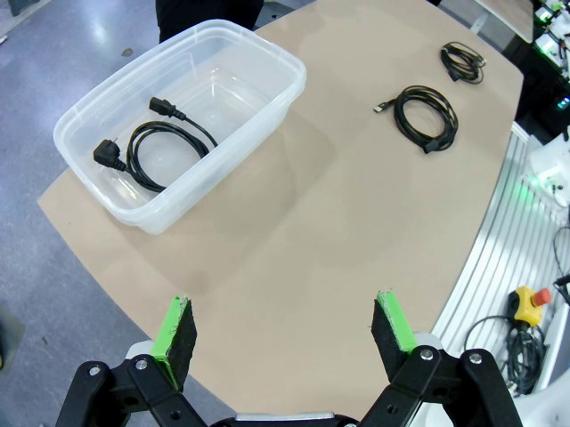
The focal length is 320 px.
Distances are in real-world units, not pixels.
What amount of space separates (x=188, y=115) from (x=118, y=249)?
242mm

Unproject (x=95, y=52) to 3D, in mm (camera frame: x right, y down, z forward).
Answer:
(-1257, -1121, 1686)

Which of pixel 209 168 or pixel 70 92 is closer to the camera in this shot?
pixel 209 168

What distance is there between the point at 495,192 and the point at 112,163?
2.884 feet

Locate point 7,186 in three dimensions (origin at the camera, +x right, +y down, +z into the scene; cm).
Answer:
(-149.3, -18.1, 127.2)

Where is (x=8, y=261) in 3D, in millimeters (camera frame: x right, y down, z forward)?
(-1336, 200, 1141)

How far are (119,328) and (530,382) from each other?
1391 mm

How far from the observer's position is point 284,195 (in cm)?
47.9

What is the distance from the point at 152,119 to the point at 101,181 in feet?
0.439

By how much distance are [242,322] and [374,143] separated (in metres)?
0.370

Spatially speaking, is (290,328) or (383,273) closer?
(290,328)

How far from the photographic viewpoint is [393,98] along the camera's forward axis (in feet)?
1.960

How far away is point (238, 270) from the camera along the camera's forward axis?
42.7 cm

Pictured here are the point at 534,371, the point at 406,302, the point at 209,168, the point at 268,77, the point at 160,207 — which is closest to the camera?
the point at 160,207

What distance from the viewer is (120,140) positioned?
45.5cm

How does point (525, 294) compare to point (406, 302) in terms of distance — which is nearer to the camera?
point (406, 302)

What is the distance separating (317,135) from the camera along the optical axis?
1.737ft

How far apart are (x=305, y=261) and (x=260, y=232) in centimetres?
7.5

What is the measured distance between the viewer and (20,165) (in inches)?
52.27

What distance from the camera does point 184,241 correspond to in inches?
16.95

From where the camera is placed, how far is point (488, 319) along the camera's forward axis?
23.87 inches

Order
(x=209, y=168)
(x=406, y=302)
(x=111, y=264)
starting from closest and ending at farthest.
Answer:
(x=209, y=168), (x=111, y=264), (x=406, y=302)

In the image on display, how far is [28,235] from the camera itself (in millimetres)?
1208
